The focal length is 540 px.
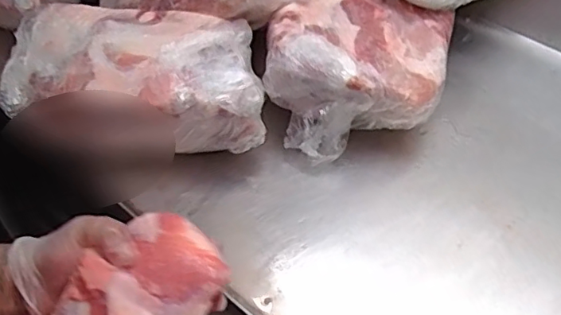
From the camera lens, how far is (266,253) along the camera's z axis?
0.672 metres

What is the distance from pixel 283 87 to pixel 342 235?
0.206 meters

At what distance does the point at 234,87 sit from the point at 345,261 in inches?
9.93

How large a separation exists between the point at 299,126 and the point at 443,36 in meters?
0.258

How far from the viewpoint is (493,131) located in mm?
807

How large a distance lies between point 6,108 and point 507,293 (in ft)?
2.099

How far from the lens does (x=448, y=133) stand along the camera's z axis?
80.3 centimetres

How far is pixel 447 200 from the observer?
28.52 inches

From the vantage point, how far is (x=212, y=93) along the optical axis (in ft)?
2.165

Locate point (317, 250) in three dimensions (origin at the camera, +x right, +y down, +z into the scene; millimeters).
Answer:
(46, 115, 674)

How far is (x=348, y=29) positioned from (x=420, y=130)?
18.2 cm

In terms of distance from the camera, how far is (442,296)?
644 mm

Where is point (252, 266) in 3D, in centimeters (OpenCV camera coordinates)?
(-3.4, 13.2, 65.6)

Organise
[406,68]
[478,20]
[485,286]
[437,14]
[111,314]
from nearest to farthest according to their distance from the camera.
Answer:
[111,314] → [485,286] → [406,68] → [437,14] → [478,20]

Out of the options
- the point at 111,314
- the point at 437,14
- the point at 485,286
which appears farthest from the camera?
the point at 437,14

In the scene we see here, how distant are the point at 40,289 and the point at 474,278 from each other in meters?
0.484

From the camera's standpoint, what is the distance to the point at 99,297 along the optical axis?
0.407m

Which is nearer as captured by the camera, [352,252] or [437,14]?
[352,252]

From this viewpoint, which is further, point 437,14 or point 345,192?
point 437,14

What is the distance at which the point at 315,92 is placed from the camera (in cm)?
71.0

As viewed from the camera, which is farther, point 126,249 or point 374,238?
point 374,238

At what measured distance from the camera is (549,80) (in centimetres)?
86.8

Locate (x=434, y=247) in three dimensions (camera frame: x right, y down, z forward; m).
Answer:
(0.191, 0.112, 0.680)
